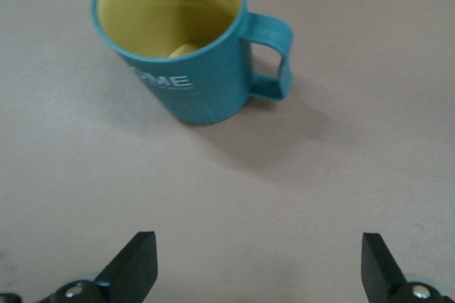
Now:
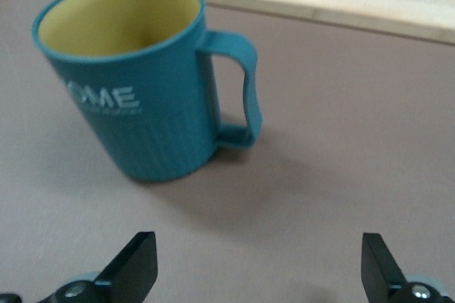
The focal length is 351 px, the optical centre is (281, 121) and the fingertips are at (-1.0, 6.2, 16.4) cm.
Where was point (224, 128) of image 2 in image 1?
[258, 79]
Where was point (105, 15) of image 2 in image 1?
out of view
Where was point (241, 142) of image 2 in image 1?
[272, 95]
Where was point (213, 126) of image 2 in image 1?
[248, 82]
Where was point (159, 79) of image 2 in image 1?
[209, 68]
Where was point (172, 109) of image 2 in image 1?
[217, 83]
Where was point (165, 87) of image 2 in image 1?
[213, 71]
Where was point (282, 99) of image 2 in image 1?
[310, 45]
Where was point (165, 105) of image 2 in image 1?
[212, 82]
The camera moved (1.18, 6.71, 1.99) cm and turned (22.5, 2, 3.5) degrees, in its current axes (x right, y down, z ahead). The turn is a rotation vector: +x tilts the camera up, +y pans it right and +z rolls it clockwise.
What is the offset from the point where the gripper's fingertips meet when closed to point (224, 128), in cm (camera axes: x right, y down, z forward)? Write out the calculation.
Match in image 1: (258, 79)
Lens distortion: small
Without the rotation = (258, 79) rotated by (-22.5, -2, -3.5) degrees = (246, 221)
Parallax in y = 221 - 128 = 93 px
Pixels from centre = 221 - 121 = 100 px
Depth = (focal length · move down - pixels from centre · move ahead) / parallax = (351 · 6.71 - 100 · 1.99) / 93 = (2355.21 - 199) / 93 = 2156.21 / 93 = 23.2 cm
Right of the camera = (x - centre x) · depth / focal length = (224 - 281) · 23.2 / 351 = -3.8 cm
Down from the camera = (y - centre y) · depth / focal length = (128 - 121) · 23.2 / 351 = 0.5 cm
From the fingertips = (right, down, depth) - fingertips = (-3.8, 0.5, 23.2) - (-1.0, 6.2, 16.4) = (-2.8, -5.7, 6.8) cm
Between the fingers? no
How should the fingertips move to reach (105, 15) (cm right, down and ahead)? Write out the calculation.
Match in image 1: out of view, so can't triangulate
Depth by eye ≈ 20.7 cm
Right of the camera = (x - centre x) · depth / focal length = (105 - 281) · 20.7 / 351 = -10.4 cm
Down from the camera = (y - centre y) · depth / focal length = (15 - 121) · 20.7 / 351 = -6.3 cm
From the fingertips = (right, down, depth) - fingertips = (-10.4, -6.3, 20.7) - (-1.0, 6.2, 16.4) = (-9.4, -12.5, 4.3) cm
Between the fingers? no
